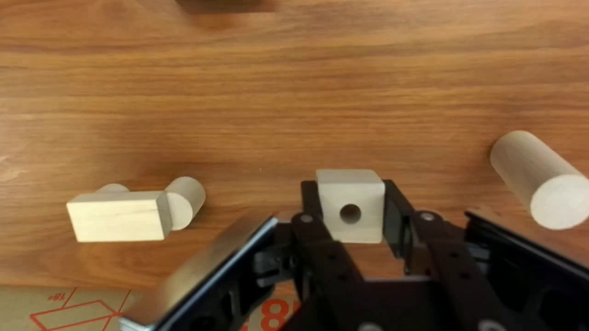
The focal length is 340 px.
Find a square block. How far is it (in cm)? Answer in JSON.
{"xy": [352, 225], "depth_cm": 16.3}
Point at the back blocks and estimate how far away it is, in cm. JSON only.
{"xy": [119, 219], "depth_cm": 21.3}
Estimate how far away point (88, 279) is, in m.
0.291
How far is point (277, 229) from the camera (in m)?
0.127
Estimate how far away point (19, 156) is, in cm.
25.6
